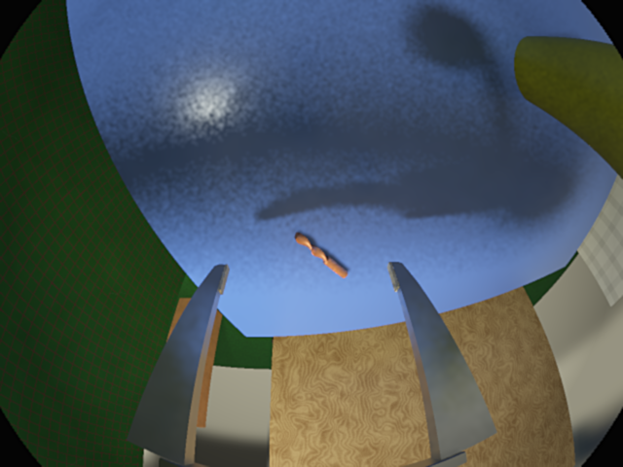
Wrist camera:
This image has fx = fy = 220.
Query: Give me the depth of the spot at 392,192. [m] Tell me briefly.
Result: Maybe 0.15 metres.
Query: Could you check if the spot at 464,328 is closer to the camera than 0.9 metres?
Result: yes
Query: Estimate how far from the lens the spot at 266,245 is. [m] Tell me briefly.
Result: Estimated at 0.18 metres.
Query: How far from the camera would you say the spot at 512,104 is (m)? Tell me briefly.
Result: Somewhere near 0.09 metres.
Query: At what distance from the camera does the spot at 236,272 appear (m)? Tell me briefly.
Result: 0.20 metres or so.
Query: Between the spot at 266,245 and the spot at 512,104, what's the distance (m)? Tell me briefly.
Result: Approximately 0.22 metres.
Query: the depth at the spot at 281,351 (m)? Tell me briefly.
Result: Its depth is about 0.46 metres.
